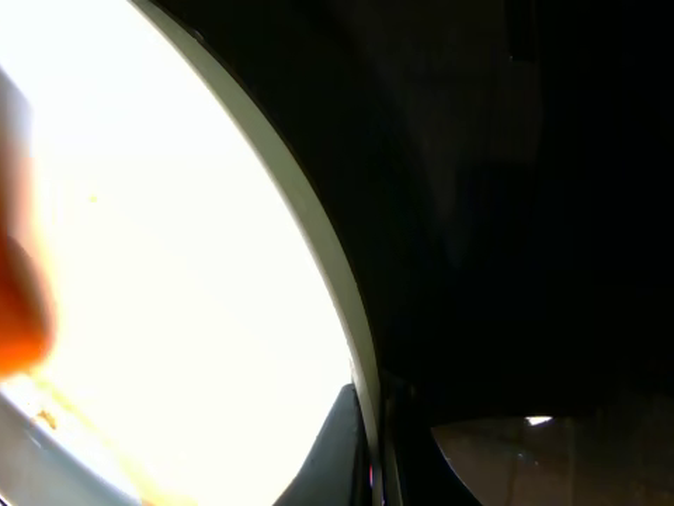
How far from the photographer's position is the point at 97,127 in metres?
0.10

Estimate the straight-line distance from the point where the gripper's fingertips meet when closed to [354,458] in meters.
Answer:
0.03

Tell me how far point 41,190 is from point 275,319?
0.07 m

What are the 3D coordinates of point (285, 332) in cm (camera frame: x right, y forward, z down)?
(-1.1, 10.3, 1.8)

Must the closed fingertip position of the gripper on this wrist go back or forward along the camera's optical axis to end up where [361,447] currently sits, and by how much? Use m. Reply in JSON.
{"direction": "back", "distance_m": 0.027}

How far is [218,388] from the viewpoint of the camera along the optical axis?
0.12 m

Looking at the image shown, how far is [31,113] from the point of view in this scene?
11.4 cm

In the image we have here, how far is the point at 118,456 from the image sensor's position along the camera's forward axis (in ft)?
0.54

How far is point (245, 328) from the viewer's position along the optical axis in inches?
4.32

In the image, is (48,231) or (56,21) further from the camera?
(48,231)

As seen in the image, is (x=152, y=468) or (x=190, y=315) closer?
(x=190, y=315)

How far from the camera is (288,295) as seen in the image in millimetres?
98

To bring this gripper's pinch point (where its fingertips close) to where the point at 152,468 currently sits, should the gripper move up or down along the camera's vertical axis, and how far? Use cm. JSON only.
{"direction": "down", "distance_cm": 4.0}

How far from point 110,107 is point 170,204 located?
0.02 meters

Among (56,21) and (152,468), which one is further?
(152,468)

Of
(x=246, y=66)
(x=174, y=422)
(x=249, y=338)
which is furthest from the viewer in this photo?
(x=174, y=422)

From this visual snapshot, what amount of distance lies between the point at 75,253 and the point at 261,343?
6.4 centimetres

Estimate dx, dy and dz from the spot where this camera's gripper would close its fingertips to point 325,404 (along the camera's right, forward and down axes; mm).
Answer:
(-8, 10, 0)

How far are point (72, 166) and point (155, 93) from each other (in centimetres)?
3.9

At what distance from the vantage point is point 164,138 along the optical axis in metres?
0.10

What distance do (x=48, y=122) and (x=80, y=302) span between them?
54 mm

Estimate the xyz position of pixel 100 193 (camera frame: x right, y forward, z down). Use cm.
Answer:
(-5.8, 11.4, -1.5)

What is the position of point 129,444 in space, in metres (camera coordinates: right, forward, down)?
(-0.070, 0.158, 0.065)

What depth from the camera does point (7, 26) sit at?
105 mm

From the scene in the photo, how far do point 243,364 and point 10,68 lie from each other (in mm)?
89

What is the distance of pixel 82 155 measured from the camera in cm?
11.1

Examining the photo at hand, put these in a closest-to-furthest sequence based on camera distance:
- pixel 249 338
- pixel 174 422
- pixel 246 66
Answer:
pixel 246 66, pixel 249 338, pixel 174 422
